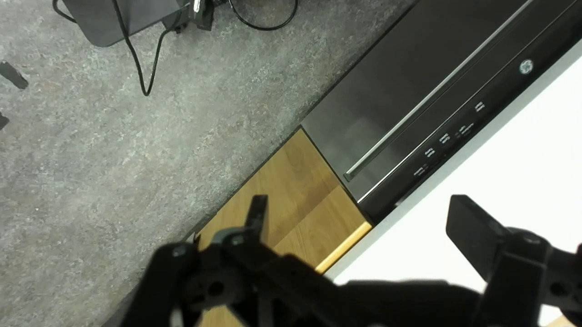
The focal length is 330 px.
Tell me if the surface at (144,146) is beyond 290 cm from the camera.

No.

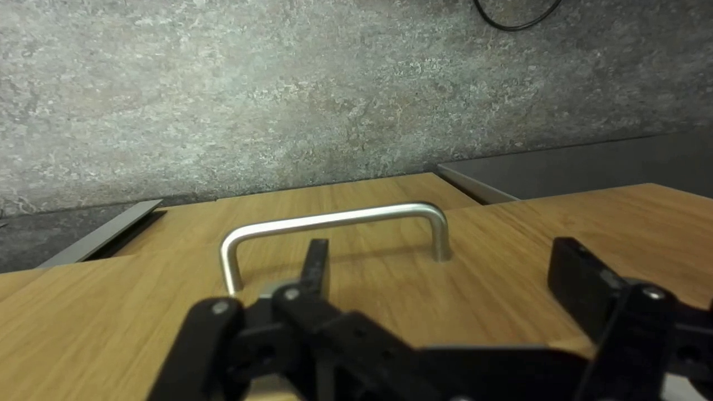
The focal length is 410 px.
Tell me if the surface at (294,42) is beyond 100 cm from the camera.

No.

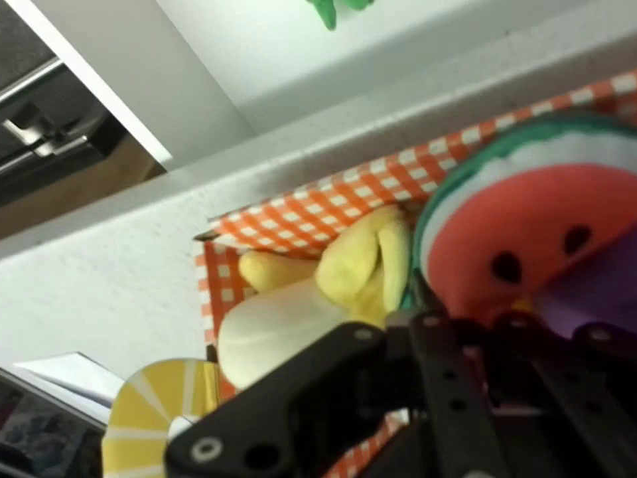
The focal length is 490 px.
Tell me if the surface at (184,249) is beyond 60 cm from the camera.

No.

